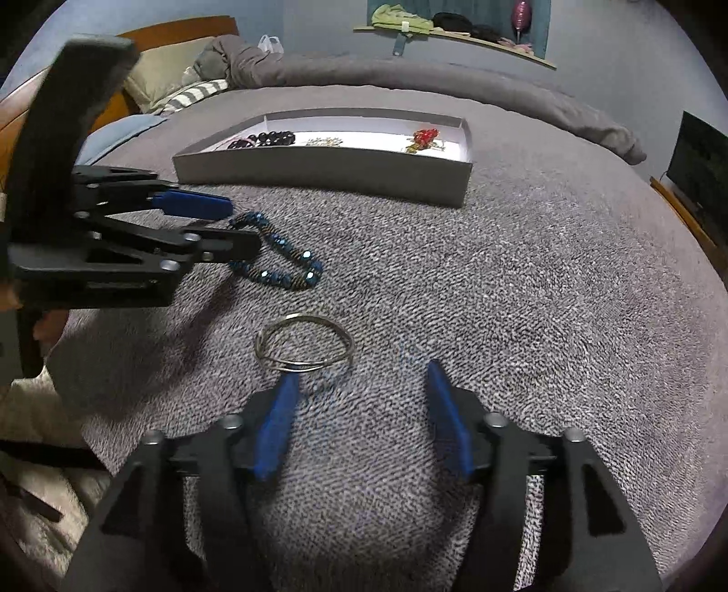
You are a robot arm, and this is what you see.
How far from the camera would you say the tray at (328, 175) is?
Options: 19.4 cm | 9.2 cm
19.4 cm

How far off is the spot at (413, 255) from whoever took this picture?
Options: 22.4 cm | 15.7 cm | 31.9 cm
15.7 cm

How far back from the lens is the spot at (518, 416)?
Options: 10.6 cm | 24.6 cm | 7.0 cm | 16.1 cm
10.6 cm

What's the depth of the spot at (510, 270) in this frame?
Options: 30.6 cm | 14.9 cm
14.9 cm

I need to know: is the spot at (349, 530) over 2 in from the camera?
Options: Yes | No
Yes

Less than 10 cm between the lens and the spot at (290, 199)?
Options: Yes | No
No

